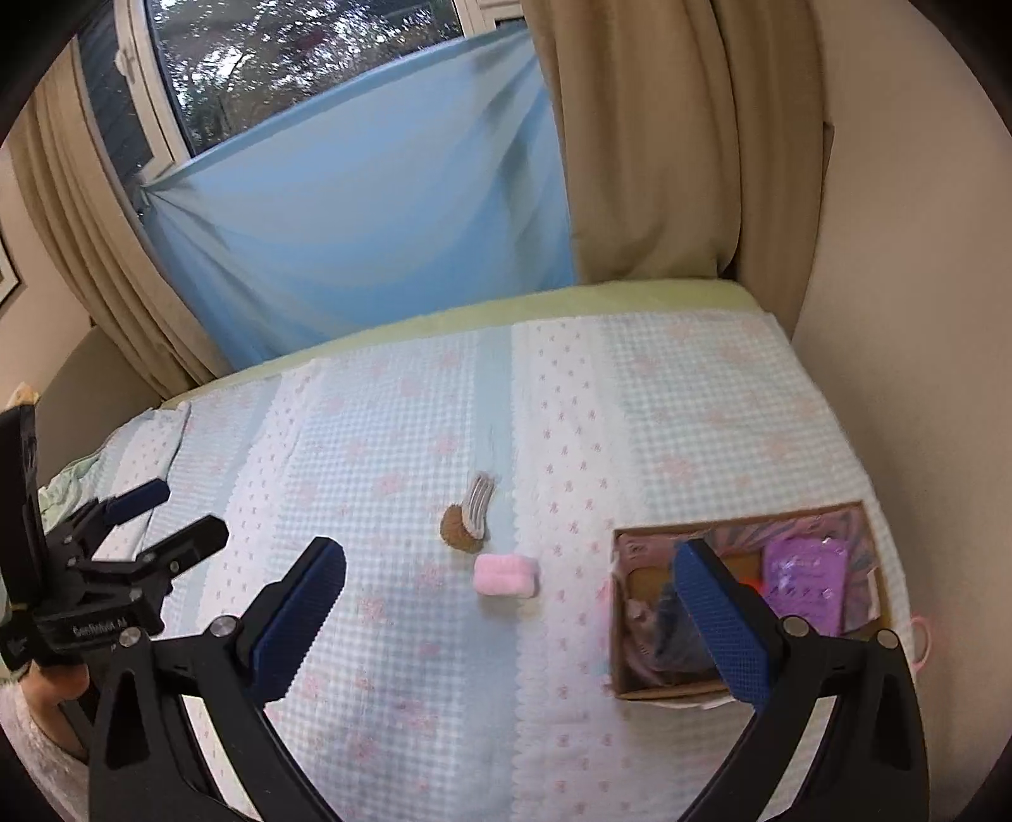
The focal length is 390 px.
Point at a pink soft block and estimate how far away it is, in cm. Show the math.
Pixel: (506, 574)
Edges: (473, 573), (539, 577)
Size in pixels = sqrt((539 - 473)**2 + (577 - 573)**2) = 66 px
Physical size ~ 7.9 cm
Depth = focal length * physical size / size in pixels = 390 * 7.9 / 66 = 46.7 cm
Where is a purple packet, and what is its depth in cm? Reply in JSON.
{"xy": [807, 585], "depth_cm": 31.2}
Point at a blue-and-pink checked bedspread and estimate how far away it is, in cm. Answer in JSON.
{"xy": [393, 456], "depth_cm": 63.4}
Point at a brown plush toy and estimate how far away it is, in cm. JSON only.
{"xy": [460, 535], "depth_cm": 48.9}
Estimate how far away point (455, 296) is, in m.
0.995
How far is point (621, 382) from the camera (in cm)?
62.2
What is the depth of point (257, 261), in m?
0.885
